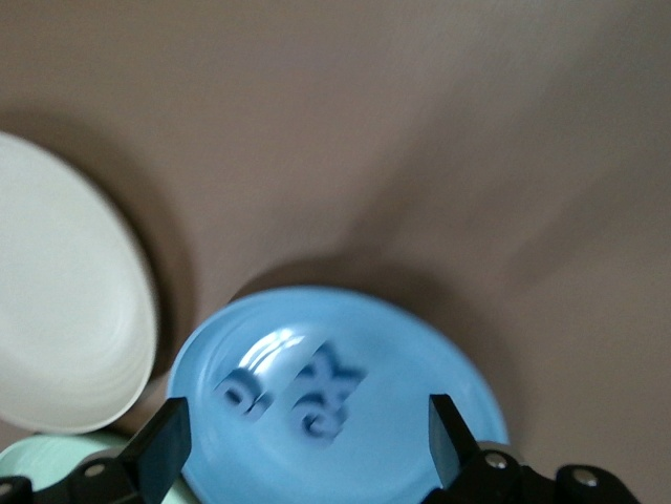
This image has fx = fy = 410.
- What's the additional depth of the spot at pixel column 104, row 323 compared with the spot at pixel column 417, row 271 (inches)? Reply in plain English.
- The depth of the spot at pixel column 104, row 323 exceeds that of the spot at pixel column 417, row 271 by 2.2 in.
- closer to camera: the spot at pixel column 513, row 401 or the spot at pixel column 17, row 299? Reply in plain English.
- In the comparison between the spot at pixel column 513, row 401 and the spot at pixel column 17, row 299, the closer to the camera is the spot at pixel column 513, row 401.
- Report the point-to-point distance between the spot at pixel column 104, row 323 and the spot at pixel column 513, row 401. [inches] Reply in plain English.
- In the real scene, the spot at pixel column 104, row 323 and the spot at pixel column 513, row 401 are separated by 10.2 in, point to point.
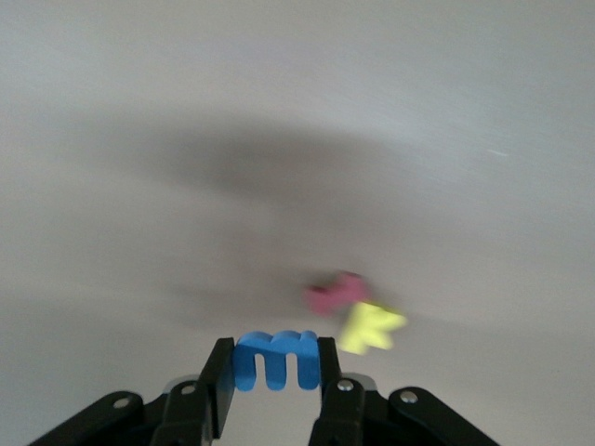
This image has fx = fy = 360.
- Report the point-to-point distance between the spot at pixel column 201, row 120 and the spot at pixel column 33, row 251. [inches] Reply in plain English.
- In the real scene, the spot at pixel column 201, row 120 and the spot at pixel column 33, row 251 are separated by 5.3 in, point to point.
